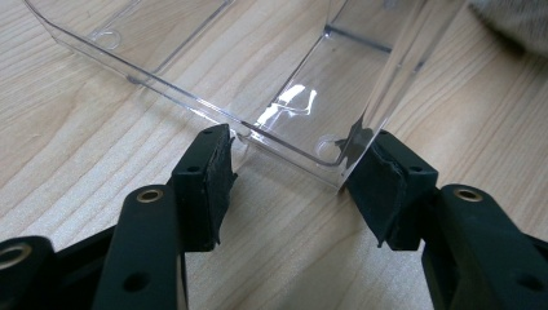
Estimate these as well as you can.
The nearer to the camera, of pixel (x=272, y=218) and pixel (x=169, y=49), is pixel (x=272, y=218).
Of pixel (x=337, y=239) and pixel (x=433, y=82), the more distant from the viewpoint is pixel (x=433, y=82).
Pixel (x=515, y=36) and pixel (x=272, y=218) sit about 155 mm from each other.
The camera sees pixel (x=27, y=167) at a depth of 110 mm.
The distance from the camera to pixel (x=515, y=36) comes out to 143 mm.
